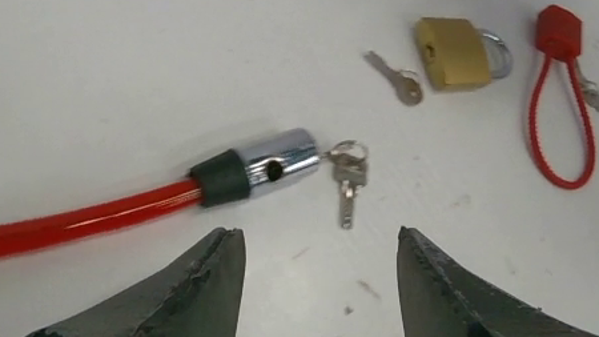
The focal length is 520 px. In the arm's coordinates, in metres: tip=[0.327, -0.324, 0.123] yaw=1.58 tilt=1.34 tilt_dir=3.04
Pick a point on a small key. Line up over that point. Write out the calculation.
Small key: pixel (349, 168)
Going straight down, the gripper lands at: (226, 304)
Error right in the picture ≈ 0.058 m
Error up in the picture ≈ 0.074 m
Picture right, in the arm's axes = (cos(yaw), sin(yaw)) = (cos(1.58), sin(1.58)) = (-0.009, 1.000)
Picture up, in the arm's axes = (-sin(yaw), cos(yaw)) = (-1.000, -0.009)
Move = error right * picture right + error up * picture up = 0.058 * (-0.009, 1.000) + 0.074 * (-1.000, -0.009) = (-0.075, 0.057) m
Goal = tip + move = (0.327, -0.324) + (-0.075, 0.057) = (0.252, -0.267) m
Distance to move = sqrt((-0.075)^2 + 0.057^2) = 0.094 m
Already lined up (within 0.02 m)? 0.094 >= 0.02, so no
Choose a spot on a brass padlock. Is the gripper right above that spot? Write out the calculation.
Brass padlock: pixel (449, 44)
Going straight down, the gripper lands at: (226, 304)
Error right in the picture ≈ 0.122 m
Error up in the picture ≈ 0.166 m
Picture right, in the arm's axes = (cos(yaw), sin(yaw)) = (cos(1.58), sin(1.58)) = (-0.009, 1.000)
Picture up, in the arm's axes = (-sin(yaw), cos(yaw)) = (-1.000, -0.009)
Move = error right * picture right + error up * picture up = 0.122 * (-0.009, 1.000) + 0.166 * (-1.000, -0.009) = (-0.167, 0.121) m
Goal = tip + move = (0.327, -0.324) + (-0.167, 0.121) = (0.160, -0.203) m
Distance to move = sqrt((-0.167)^2 + 0.121^2) = 0.206 m
Lined up (within 0.02 m)? 0.206 >= 0.02, so no
